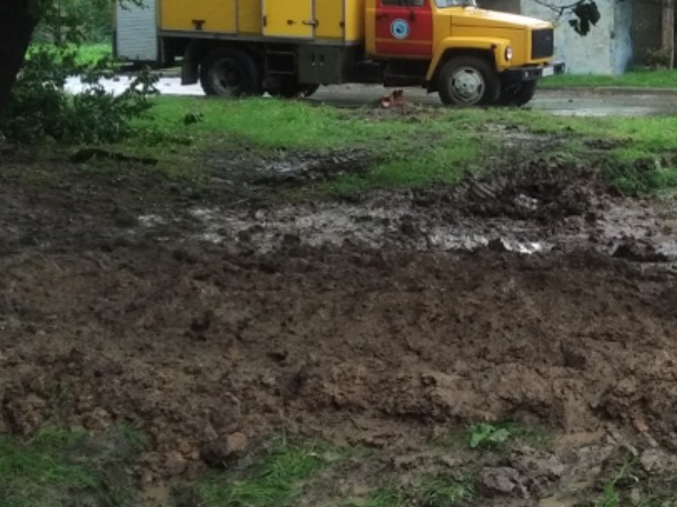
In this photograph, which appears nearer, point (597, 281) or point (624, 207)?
point (597, 281)

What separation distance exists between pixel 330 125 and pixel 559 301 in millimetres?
11301

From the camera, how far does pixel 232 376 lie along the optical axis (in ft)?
22.4

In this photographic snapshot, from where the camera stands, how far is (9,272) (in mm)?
8873

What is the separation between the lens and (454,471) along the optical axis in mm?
5759

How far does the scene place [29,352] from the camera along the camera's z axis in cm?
710

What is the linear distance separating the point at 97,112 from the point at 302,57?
795 centimetres

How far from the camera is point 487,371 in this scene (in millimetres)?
6703

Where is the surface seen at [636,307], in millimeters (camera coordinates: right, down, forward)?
(1630, 297, 7826)

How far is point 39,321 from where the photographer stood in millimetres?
7833

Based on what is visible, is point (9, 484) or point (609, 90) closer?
point (9, 484)

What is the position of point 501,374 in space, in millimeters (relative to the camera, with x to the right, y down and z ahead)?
(751, 558, 6624)

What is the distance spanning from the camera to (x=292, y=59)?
961 inches

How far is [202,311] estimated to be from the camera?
7840 mm

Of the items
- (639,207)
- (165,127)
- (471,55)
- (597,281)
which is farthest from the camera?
(471,55)

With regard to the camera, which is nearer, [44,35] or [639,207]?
[639,207]

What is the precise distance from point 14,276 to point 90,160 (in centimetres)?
623

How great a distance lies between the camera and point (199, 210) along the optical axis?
12491mm

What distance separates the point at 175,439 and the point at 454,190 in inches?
298

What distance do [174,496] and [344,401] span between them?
3.10 ft

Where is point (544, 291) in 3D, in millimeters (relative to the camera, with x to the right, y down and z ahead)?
(1180, 215, 8199)

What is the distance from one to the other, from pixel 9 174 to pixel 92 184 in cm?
85

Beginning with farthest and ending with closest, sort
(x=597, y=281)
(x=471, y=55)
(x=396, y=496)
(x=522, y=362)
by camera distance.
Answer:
1. (x=471, y=55)
2. (x=597, y=281)
3. (x=522, y=362)
4. (x=396, y=496)
